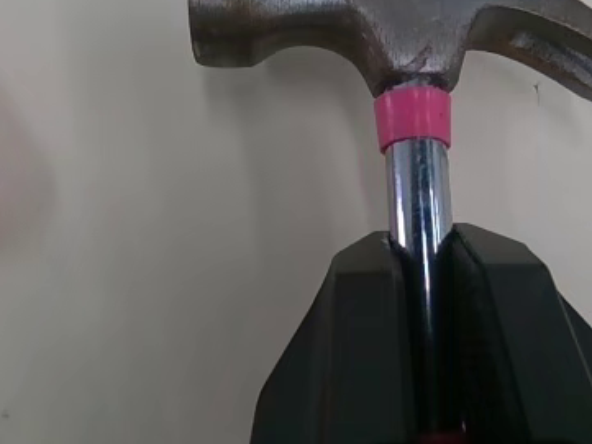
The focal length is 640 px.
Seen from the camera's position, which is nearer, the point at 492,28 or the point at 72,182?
the point at 492,28

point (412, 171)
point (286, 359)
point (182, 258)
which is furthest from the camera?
point (182, 258)

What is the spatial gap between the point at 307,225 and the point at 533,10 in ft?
0.180

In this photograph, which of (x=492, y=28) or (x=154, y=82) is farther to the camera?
(x=154, y=82)

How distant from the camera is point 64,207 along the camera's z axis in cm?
12.2

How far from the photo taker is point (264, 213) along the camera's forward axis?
121 millimetres

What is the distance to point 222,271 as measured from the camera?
0.119 m

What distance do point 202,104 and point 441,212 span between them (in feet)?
0.180

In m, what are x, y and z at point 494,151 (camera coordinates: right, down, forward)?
(0.039, -0.014, 0.123)

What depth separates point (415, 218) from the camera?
0.092 metres

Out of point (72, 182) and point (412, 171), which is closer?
point (412, 171)

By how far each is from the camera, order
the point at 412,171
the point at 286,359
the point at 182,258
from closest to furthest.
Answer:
the point at 286,359 < the point at 412,171 < the point at 182,258

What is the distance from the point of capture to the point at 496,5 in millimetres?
96

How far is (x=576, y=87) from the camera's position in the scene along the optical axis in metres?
0.108

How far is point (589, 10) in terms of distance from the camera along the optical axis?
98 mm

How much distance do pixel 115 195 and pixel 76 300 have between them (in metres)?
0.020

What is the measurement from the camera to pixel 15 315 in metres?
0.120

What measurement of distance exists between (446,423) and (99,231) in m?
0.072

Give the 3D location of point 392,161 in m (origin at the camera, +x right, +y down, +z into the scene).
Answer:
(0.015, -0.009, 0.095)

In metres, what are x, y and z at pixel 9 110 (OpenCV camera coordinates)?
(-0.054, -0.021, 0.124)

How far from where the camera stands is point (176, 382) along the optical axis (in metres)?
0.116
